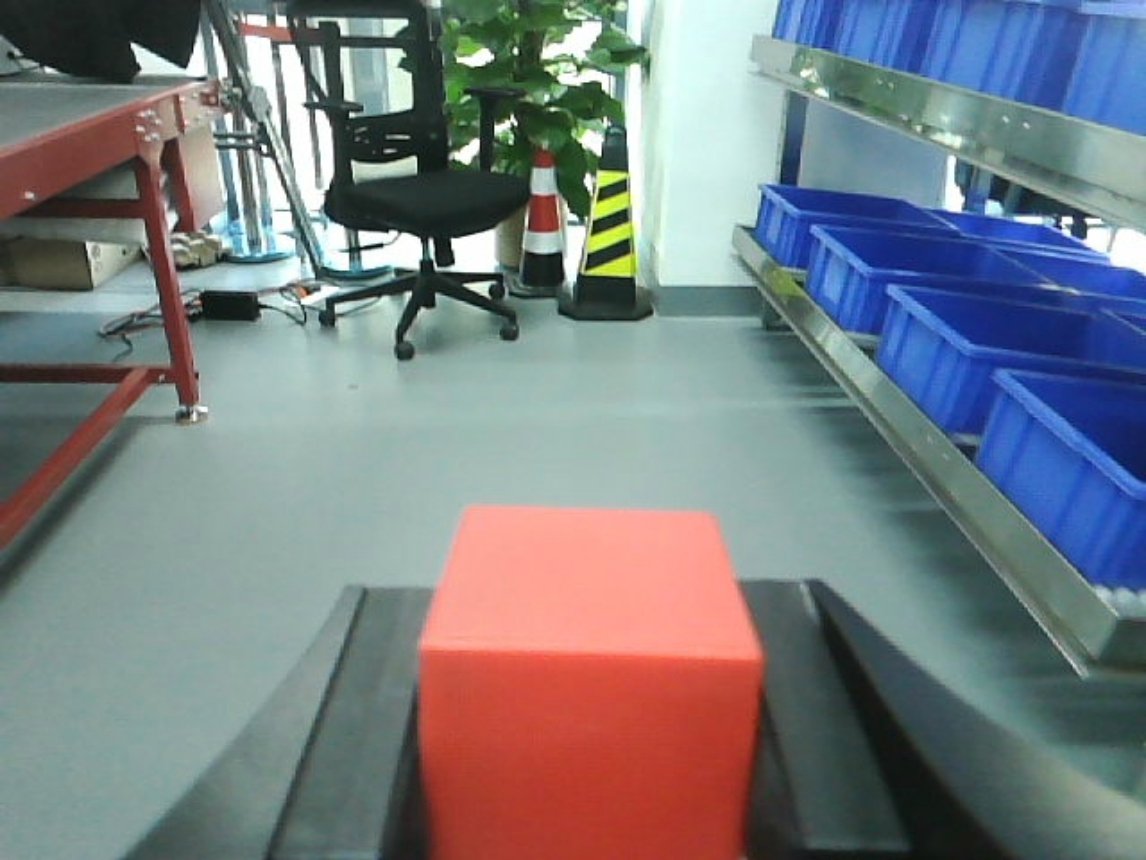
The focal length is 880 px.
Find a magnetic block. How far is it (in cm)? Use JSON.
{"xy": [591, 672], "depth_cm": 8.2}
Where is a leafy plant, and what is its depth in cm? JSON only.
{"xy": [498, 43], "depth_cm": 296.5}
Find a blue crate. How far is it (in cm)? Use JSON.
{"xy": [1064, 452], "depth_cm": 124.5}
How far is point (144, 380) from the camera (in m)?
2.239
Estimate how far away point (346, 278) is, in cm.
336.2
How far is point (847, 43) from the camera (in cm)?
198.3
